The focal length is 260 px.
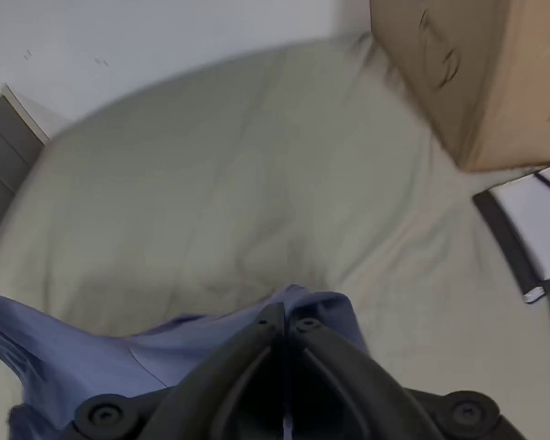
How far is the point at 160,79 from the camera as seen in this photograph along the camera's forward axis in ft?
2.568

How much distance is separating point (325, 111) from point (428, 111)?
0.626 feet

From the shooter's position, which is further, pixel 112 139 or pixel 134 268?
pixel 112 139

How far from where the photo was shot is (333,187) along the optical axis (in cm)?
35.4

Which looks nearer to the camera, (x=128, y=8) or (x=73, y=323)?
(x=73, y=323)

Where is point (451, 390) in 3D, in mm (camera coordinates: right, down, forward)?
(177, 180, 190)

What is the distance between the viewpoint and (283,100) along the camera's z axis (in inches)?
19.58

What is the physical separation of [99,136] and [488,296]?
0.992 m

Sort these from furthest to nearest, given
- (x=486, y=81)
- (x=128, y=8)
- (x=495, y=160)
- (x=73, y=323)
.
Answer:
(x=128, y=8), (x=73, y=323), (x=495, y=160), (x=486, y=81)

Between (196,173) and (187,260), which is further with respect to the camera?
(196,173)

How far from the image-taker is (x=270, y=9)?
593 millimetres

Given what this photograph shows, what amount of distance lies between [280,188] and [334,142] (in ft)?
0.393

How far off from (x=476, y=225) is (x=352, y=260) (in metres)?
0.172

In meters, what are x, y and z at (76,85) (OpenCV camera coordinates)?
(-0.815, -0.521, 0.758)

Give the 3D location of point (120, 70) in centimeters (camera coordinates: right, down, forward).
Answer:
(-57.1, -52.9, 73.4)

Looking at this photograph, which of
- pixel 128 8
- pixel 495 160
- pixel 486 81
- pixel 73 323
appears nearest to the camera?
pixel 486 81

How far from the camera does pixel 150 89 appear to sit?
759mm

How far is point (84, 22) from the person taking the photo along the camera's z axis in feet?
1.809

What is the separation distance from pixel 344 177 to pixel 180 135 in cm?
37.0

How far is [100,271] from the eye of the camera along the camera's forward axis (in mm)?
381

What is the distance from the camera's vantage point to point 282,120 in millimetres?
461

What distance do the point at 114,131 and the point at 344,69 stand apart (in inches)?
26.13

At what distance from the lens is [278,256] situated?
12.62 inches
